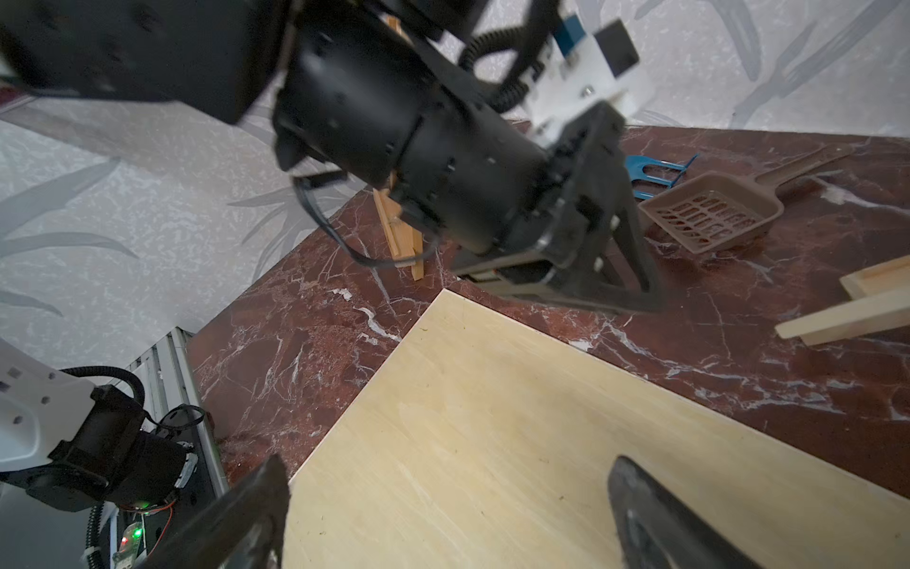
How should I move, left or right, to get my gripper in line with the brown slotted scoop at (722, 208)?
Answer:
Right.
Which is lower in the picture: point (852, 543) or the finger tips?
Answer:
Point (852, 543).
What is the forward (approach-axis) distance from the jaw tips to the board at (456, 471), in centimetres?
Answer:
11.9 cm.
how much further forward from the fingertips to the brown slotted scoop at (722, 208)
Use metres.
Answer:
0.287 m.
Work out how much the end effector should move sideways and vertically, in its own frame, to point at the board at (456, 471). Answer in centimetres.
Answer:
Right 0.9 cm, then down 16.8 cm.
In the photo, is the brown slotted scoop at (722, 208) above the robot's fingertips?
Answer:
Yes.
